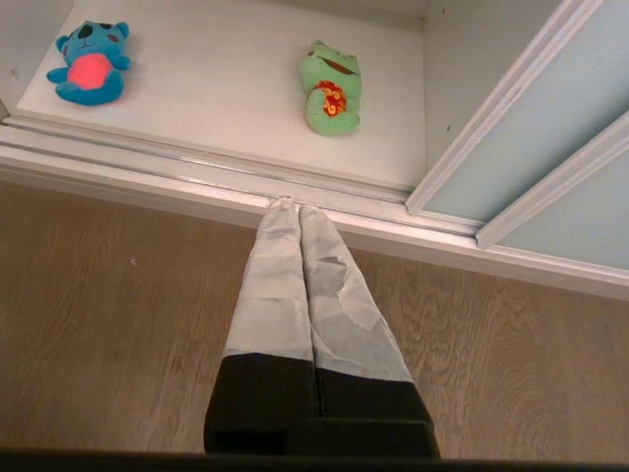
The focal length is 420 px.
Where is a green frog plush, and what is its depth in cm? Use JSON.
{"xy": [329, 67], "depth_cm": 77.0}
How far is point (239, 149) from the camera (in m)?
0.774
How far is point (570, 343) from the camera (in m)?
0.771
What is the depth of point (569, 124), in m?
0.528
